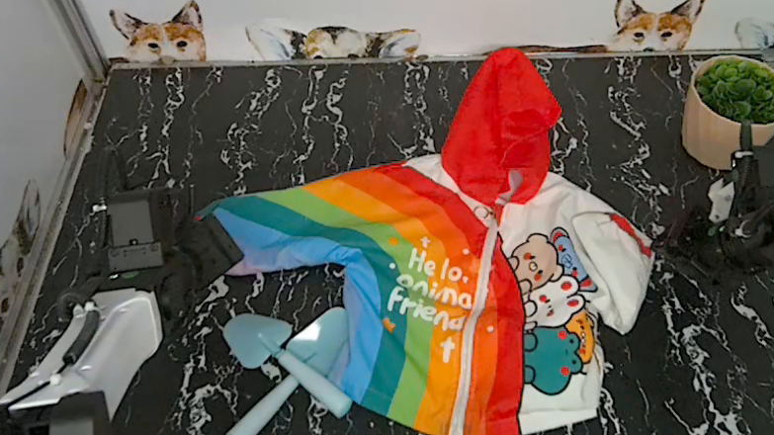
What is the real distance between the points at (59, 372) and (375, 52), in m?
0.84
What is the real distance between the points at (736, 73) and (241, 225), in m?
0.73
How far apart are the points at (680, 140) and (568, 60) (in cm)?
23.2
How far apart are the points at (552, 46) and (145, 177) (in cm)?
69.7
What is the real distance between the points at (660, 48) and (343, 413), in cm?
81.3
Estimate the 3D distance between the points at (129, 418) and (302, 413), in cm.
20.6
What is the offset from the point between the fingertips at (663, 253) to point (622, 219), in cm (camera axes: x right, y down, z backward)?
-4.9, -4.2, -2.4
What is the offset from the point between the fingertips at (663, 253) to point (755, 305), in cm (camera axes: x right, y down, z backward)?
10.9, 6.2, 3.0
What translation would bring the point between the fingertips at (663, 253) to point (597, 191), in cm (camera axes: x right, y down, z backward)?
-6.9, -7.6, -8.0
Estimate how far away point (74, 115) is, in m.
1.21
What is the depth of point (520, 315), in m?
0.91
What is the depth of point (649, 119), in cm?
115.8
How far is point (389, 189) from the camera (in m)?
1.05
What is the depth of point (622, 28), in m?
1.25
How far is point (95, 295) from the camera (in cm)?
63.6
